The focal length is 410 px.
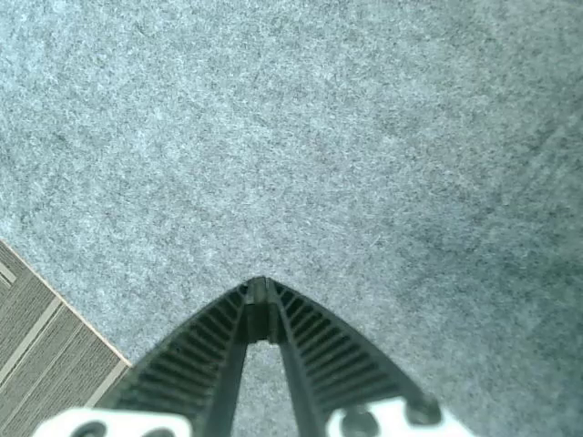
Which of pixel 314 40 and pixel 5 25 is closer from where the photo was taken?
pixel 314 40

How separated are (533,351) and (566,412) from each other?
1.30 inches

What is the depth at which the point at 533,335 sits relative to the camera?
202 mm

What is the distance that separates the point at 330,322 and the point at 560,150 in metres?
0.162

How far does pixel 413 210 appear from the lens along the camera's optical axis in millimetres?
212

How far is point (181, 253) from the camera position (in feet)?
0.786

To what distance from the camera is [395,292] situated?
0.705 ft

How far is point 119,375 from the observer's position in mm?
1009

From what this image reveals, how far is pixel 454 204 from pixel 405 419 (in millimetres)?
155

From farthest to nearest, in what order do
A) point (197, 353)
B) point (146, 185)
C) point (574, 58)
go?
point (146, 185) → point (574, 58) → point (197, 353)

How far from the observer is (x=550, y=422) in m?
0.199

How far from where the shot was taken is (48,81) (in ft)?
0.831

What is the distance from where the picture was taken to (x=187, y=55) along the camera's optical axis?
0.235 metres

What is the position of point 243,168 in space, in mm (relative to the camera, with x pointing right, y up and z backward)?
(-26, 28, -231)

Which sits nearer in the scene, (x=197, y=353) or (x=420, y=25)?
(x=197, y=353)

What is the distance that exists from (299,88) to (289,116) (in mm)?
16

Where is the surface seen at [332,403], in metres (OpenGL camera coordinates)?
(0.008, -0.037, -0.082)

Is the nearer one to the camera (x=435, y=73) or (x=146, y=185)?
(x=435, y=73)

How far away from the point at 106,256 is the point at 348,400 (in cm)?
20.7

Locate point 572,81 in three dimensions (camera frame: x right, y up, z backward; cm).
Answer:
(13.5, 6.6, -19.6)

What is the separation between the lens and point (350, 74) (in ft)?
0.714

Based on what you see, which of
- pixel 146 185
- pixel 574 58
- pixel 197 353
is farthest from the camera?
pixel 146 185

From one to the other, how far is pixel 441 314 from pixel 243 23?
18.9cm
